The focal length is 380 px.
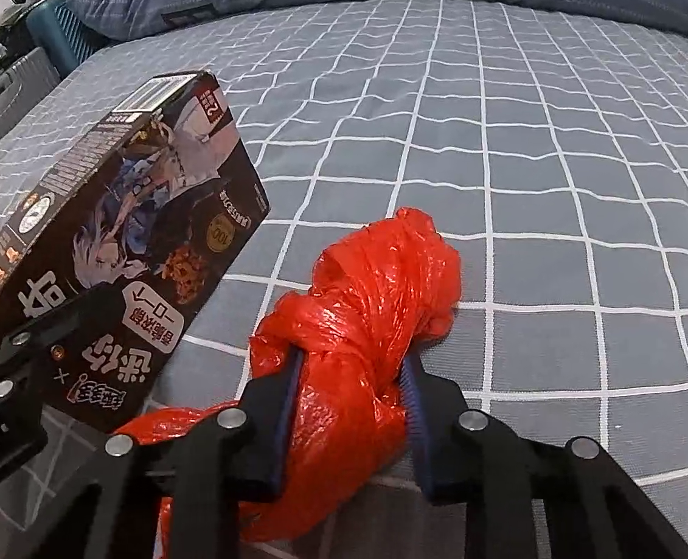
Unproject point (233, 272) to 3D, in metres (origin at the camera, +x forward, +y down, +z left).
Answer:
(0.186, -0.003, 0.056)

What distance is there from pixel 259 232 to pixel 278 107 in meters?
0.150

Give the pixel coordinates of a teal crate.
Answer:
(64,25)

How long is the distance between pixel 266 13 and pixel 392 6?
0.246m

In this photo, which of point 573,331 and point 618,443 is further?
point 573,331

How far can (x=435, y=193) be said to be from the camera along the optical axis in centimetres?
19.2

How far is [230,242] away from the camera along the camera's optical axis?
183 mm

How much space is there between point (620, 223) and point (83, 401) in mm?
266

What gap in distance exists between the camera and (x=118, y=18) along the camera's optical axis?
2.068 feet

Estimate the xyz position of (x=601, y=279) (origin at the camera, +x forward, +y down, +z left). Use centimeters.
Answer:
(14.2, 0.2, -11.7)

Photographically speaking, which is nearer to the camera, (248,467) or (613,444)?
(248,467)

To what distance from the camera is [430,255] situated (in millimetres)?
117

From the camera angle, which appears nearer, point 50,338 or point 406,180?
point 50,338

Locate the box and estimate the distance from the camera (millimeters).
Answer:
(122,250), 129 millimeters

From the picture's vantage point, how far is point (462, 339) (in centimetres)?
14.3

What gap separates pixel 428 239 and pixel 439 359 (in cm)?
4.9

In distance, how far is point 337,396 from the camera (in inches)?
3.31

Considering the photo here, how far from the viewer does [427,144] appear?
0.725ft

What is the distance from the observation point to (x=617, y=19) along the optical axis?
0.379m

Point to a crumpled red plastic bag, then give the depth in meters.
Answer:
(371,323), 0.100 meters
